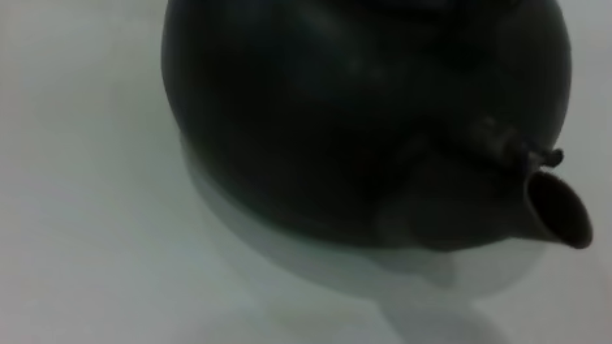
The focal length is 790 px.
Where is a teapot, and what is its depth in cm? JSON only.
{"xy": [367, 50], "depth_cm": 19.5}
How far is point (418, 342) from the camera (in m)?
0.234
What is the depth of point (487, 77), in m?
0.198
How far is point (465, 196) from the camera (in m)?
0.181
